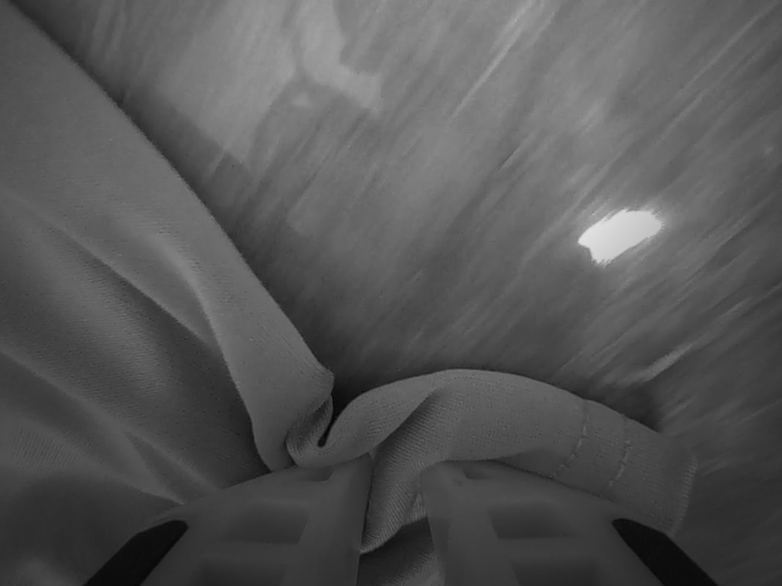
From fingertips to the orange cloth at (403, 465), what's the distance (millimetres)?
19 millimeters.
